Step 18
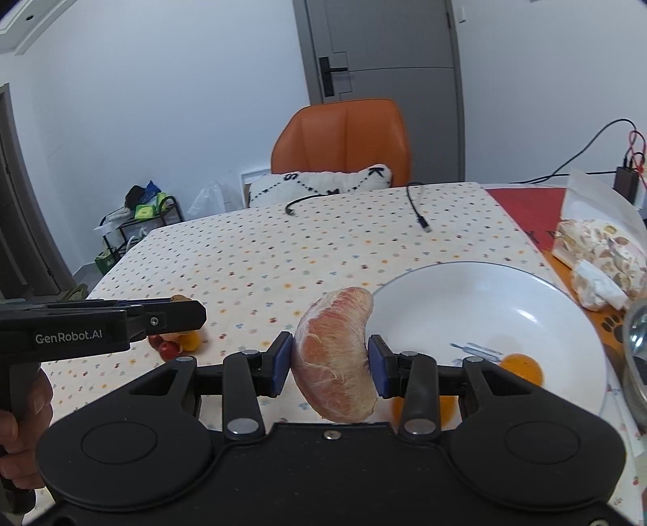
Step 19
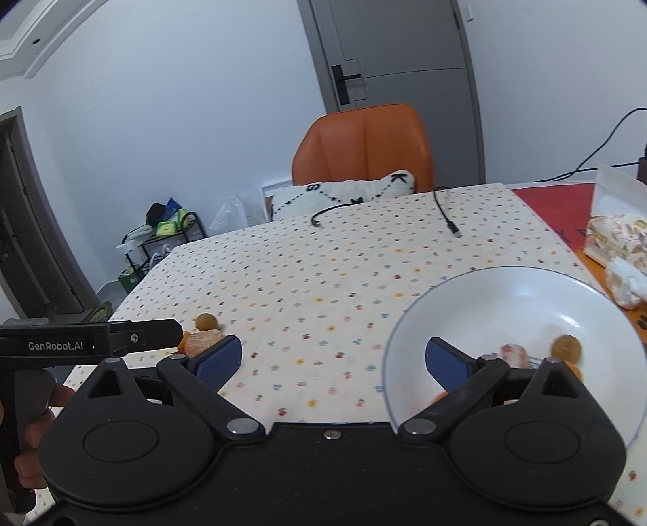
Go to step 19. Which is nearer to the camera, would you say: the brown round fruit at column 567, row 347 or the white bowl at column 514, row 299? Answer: the brown round fruit
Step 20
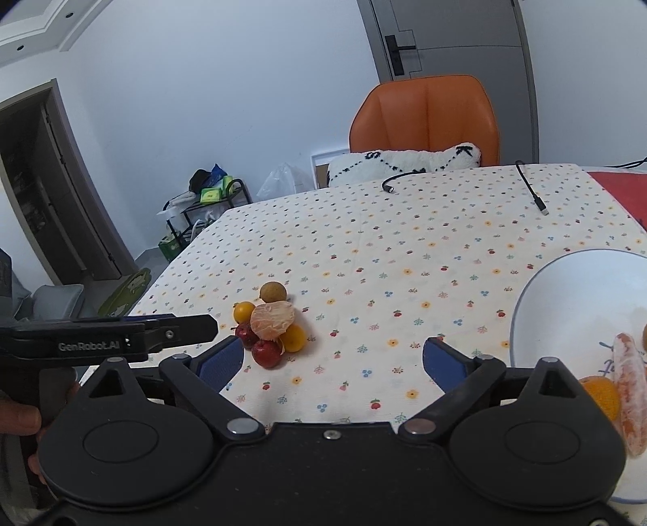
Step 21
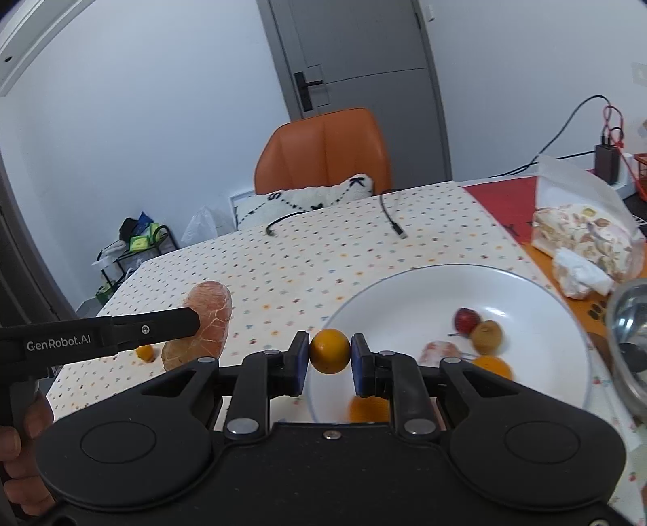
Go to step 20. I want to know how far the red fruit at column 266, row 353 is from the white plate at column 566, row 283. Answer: 24.8 centimetres
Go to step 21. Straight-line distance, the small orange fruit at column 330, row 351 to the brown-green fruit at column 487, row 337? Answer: 14.4 centimetres
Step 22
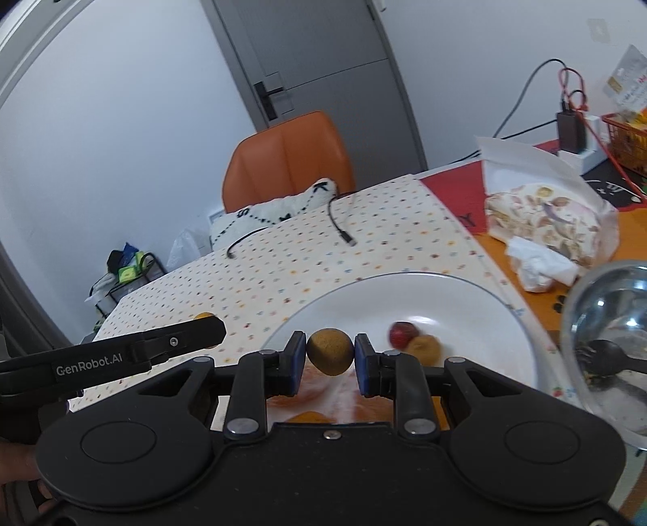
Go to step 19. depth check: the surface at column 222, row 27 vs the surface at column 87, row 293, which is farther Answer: the surface at column 87, row 293
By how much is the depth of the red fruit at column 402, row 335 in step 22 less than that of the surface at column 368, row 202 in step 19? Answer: 34.3 centimetres
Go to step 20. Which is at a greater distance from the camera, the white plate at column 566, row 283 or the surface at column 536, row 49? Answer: the surface at column 536, row 49
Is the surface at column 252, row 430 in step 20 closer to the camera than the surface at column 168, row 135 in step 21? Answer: yep
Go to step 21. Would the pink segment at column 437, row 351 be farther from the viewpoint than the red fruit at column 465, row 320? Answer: nope
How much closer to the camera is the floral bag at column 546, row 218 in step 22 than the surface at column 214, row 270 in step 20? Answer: 18.3 centimetres
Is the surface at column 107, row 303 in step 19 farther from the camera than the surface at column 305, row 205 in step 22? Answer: yep
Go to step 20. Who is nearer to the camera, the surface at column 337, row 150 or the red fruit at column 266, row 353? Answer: the red fruit at column 266, row 353
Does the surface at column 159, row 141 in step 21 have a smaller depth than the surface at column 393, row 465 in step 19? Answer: nope
